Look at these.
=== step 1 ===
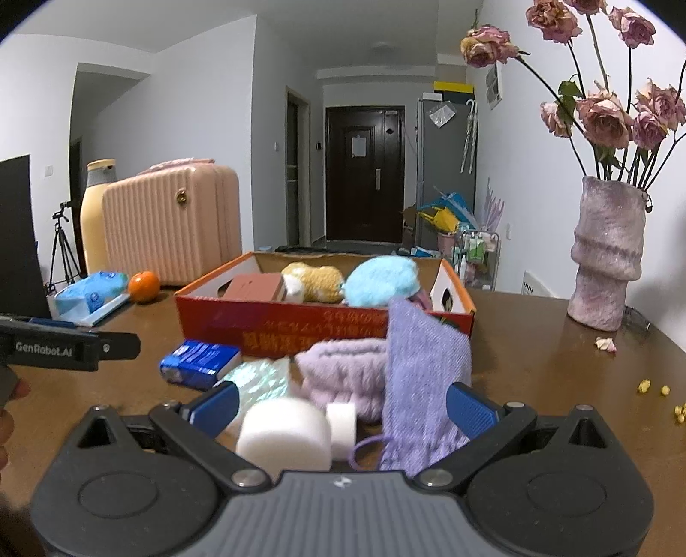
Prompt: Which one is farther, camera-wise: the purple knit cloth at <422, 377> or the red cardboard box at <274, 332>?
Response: The red cardboard box

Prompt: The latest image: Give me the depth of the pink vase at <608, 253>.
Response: 0.350 meters

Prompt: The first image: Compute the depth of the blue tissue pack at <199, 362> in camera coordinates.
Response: 0.284 meters

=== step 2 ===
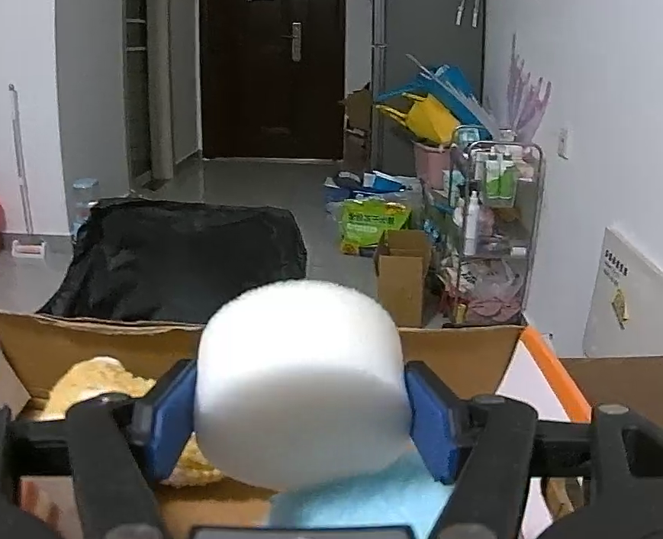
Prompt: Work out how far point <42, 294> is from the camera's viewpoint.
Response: 2.244 meters

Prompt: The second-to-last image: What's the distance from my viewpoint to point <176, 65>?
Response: 2.220 meters

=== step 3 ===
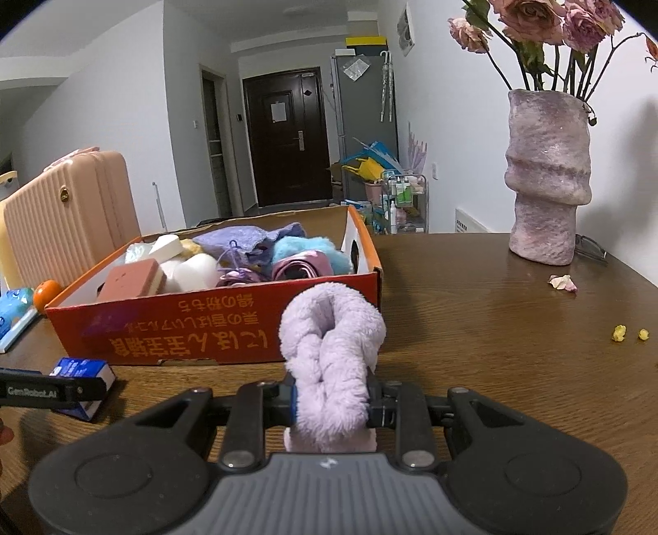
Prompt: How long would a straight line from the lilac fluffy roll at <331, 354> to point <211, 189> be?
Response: 3.481 meters

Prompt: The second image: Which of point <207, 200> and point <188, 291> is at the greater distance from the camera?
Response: Point <207, 200>

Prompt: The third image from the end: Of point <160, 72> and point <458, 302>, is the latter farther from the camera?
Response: No

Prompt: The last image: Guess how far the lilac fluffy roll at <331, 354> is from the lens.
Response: 0.116 meters

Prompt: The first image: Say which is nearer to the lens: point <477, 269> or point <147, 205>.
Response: Point <147, 205>

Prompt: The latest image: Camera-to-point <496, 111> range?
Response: 0.753 meters

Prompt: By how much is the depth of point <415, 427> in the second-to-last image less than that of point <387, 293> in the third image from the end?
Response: 0.203 meters

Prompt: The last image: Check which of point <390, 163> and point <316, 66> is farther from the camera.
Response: Point <316, 66>

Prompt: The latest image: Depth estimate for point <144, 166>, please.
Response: 2.248 meters

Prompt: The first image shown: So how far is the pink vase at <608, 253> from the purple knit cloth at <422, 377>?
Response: 0.392 meters

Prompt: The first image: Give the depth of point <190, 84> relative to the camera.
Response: 2.292 meters

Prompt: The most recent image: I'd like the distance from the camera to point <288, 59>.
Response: 3.445 meters

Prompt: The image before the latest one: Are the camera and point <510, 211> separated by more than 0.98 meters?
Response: Yes

